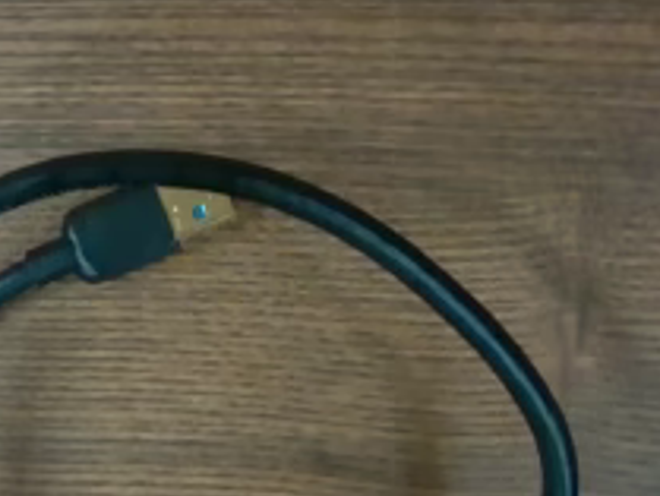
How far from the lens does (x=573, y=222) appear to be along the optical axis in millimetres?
207

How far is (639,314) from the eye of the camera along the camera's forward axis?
20.9 cm

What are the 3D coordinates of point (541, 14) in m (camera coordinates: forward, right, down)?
(0.206, 0.038, -0.044)

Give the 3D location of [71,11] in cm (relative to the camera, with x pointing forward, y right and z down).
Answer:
(19.7, -5.1, -4.7)

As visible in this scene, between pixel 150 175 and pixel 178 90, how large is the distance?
1.8 cm

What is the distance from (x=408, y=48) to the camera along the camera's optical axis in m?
0.204

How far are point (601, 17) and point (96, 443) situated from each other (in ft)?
0.410

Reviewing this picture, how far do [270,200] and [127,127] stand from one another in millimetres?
31

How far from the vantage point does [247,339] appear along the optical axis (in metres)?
0.201

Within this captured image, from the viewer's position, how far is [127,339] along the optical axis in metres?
0.199

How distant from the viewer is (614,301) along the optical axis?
20.8 cm

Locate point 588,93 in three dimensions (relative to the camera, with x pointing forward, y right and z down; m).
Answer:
(0.207, 0.046, -0.029)

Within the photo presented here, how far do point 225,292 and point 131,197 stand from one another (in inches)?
1.04

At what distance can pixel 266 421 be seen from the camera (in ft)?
0.663

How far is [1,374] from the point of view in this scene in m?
0.196

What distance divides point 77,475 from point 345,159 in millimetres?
81

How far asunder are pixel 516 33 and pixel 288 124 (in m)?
0.045

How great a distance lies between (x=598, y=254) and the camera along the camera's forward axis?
208mm
